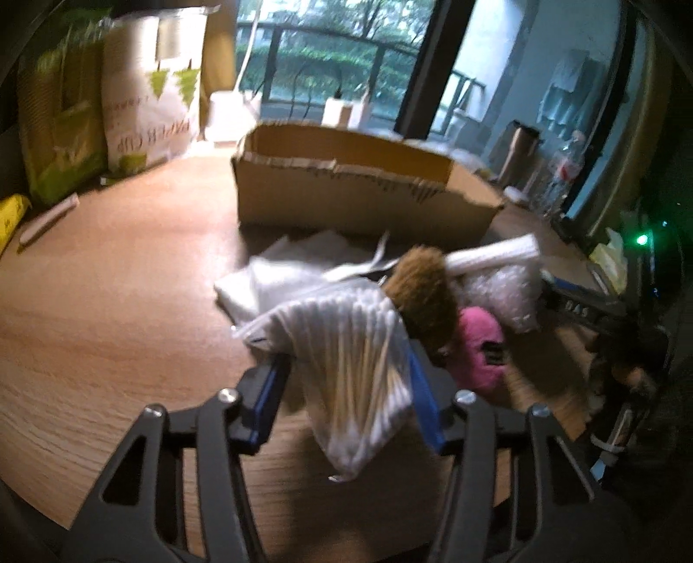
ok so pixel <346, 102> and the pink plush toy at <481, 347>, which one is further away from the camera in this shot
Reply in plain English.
Seen from the camera, of pixel <346, 102> and the pink plush toy at <481, 347> the further one is pixel <346, 102>.
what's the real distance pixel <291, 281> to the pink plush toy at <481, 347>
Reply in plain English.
Straight-line distance, pixel <291, 281> to the pink plush toy at <481, 347>: 4.8 inches.
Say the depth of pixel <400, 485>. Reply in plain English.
The distance between the camera and pixel <400, 485> comes out to 4.3 inches.
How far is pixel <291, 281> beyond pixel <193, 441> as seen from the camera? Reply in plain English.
The offset in depth of pixel <291, 281> relative to pixel <193, 441> is 3.6 inches.
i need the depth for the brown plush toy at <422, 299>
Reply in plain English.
From the viewpoint of this photo, the brown plush toy at <422, 299> is 5.3 inches away.
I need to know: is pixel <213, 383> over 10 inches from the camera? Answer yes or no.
no
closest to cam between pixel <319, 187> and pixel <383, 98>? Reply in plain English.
Between pixel <319, 187> and pixel <383, 98>, the lens is nearest to pixel <319, 187>.
